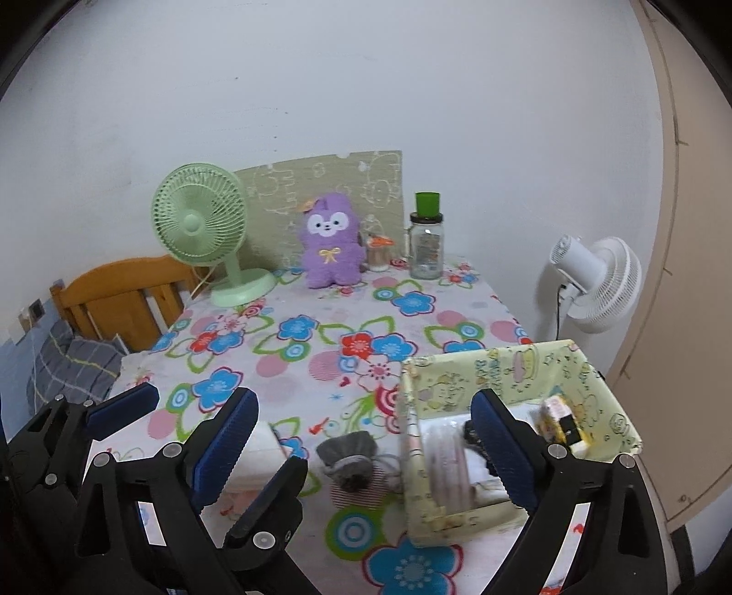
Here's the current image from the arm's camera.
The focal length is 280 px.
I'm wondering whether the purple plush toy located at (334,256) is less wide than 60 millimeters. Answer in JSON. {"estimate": false}
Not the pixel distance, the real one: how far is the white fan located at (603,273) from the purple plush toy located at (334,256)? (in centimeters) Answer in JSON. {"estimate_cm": 70.0}
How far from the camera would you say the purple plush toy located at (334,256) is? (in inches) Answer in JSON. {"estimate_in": 23.3}
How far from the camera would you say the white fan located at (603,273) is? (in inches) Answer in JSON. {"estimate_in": 21.3}
